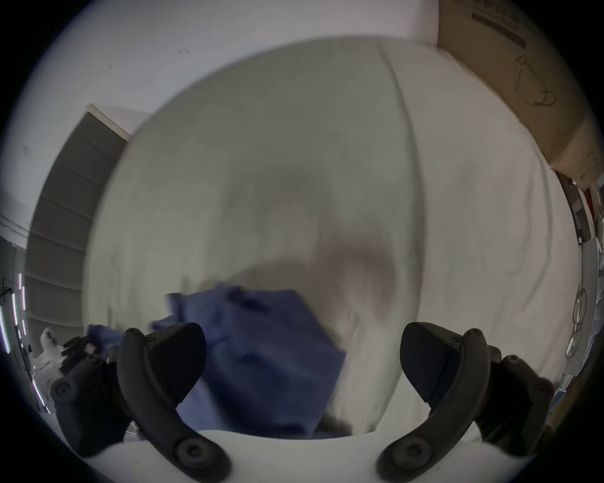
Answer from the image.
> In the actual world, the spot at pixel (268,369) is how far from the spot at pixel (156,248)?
19.4 centimeters.
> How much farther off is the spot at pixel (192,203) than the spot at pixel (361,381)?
7.9 centimeters.
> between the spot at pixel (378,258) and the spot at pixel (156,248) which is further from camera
The spot at pixel (156,248).
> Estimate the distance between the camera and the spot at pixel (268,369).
10.5 centimeters.
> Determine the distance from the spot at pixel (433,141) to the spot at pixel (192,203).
27.3 centimeters.
